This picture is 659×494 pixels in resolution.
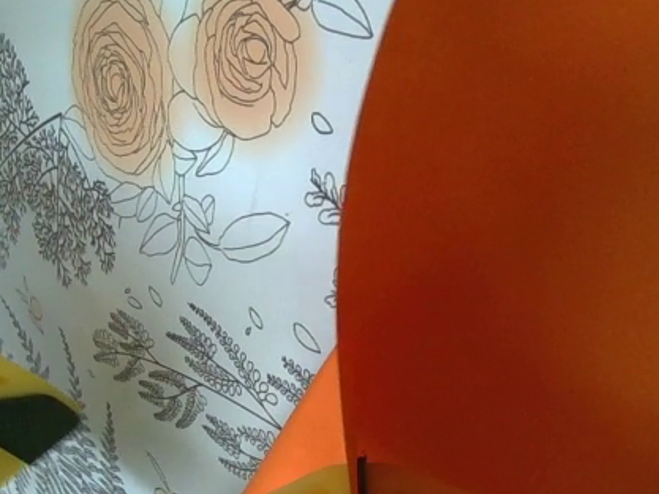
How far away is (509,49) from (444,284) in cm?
2.8

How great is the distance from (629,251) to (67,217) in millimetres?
141

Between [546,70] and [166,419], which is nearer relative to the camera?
[546,70]

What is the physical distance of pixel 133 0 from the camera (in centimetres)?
12.2

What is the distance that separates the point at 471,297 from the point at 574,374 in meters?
0.01

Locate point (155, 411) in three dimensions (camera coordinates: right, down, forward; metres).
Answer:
(-0.042, 0.040, 0.151)

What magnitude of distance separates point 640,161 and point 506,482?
42 mm

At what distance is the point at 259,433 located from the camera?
0.12m

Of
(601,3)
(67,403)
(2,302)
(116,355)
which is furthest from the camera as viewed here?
(2,302)

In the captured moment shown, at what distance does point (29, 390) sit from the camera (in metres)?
0.14

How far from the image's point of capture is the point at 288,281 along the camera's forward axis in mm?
108

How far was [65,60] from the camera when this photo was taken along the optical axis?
0.478 feet

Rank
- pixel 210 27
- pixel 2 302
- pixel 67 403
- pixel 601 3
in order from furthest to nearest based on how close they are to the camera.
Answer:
pixel 2 302 > pixel 67 403 > pixel 210 27 > pixel 601 3

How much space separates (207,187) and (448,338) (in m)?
0.06

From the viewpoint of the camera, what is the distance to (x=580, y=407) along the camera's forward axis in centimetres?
6.9

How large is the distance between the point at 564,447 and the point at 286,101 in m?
0.07

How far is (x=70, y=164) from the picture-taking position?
0.15 metres

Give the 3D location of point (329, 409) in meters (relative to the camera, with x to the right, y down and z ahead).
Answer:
(0.000, 0.025, 0.096)

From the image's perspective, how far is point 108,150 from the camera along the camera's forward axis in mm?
141

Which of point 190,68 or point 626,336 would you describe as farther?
point 190,68

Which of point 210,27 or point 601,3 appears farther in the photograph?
point 210,27

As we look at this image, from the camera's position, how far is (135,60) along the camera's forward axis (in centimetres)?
12.6

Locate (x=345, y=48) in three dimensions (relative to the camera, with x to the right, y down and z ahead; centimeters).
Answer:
(0.2, -2.8, 8.9)
